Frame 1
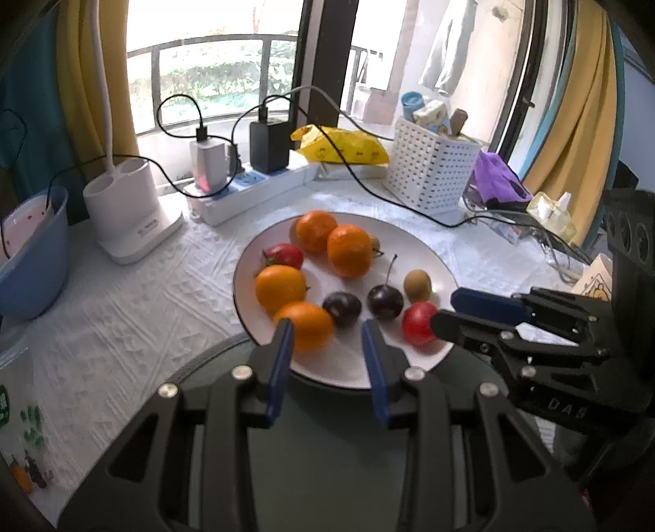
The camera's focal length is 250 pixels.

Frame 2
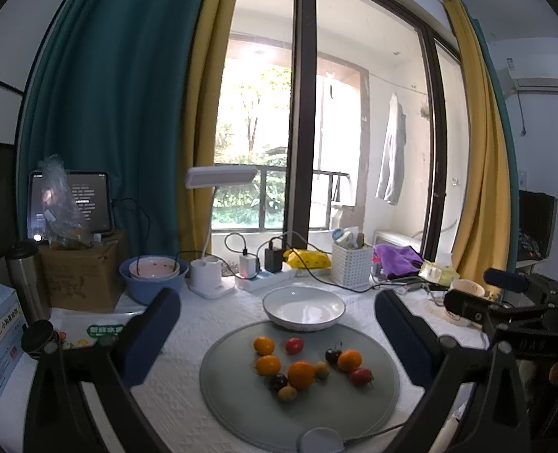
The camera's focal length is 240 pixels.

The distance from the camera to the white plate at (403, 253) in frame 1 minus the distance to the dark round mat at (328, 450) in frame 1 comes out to twelve centimetres.
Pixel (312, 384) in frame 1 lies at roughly twelve centimetres from the camera.
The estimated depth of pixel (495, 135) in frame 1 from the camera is seventy-three centimetres.
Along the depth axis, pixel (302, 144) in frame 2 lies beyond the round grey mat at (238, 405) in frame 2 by forty-eight centimetres.
